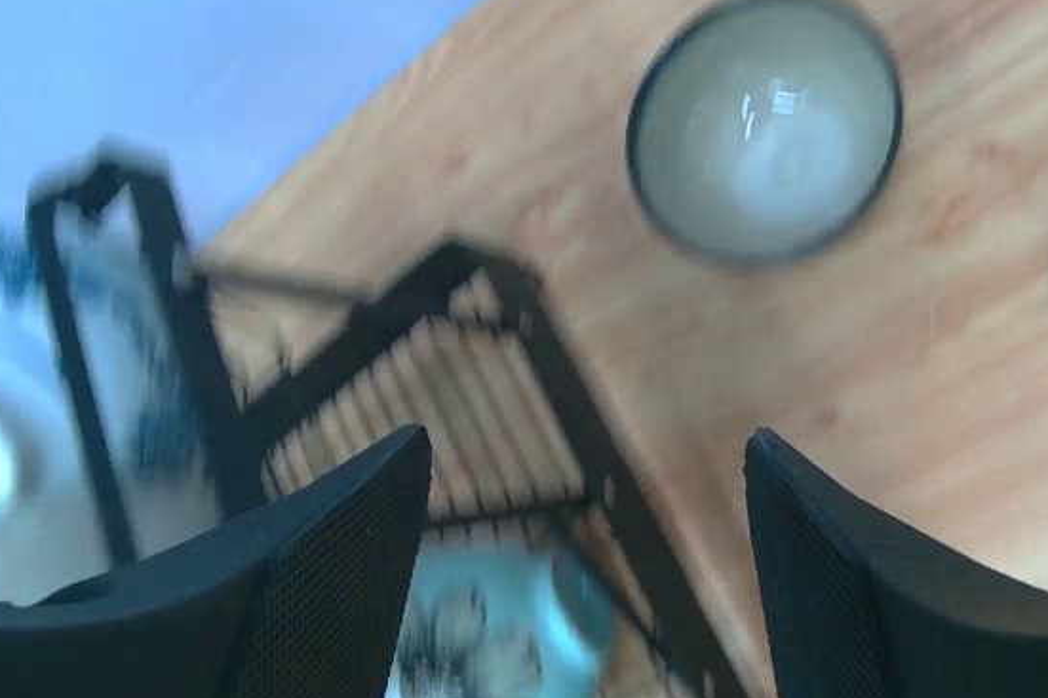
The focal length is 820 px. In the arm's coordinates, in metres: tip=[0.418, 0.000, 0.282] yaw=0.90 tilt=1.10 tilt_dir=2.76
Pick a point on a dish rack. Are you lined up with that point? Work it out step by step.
Dish rack: at (444, 356)
Going straight down, the gripper lands at: (886, 462)
Gap right in the picture ≈ -0.263 m
Gap up in the picture ≈ 0.066 m
Picture right, in the arm's axes = (cos(yaw), sin(yaw)) = (cos(0.90), sin(0.90)) = (0.622, 0.783)
Picture up, in the arm's axes = (-sin(yaw), cos(yaw)) = (-0.783, 0.622)
Move = gap right × picture right + gap up × picture up = -0.263 × (0.622, 0.783) + 0.066 × (-0.783, 0.622) = (-0.215, -0.165) m
Goal = tip + move = (0.418, 0.000) + (-0.215, -0.165) = (0.203, -0.165) m
Length of the move = √((-0.215)² + (-0.165)²) = 0.271 m
Lined up (within 0.02 m)? 0.271 ≥ 0.02, so no
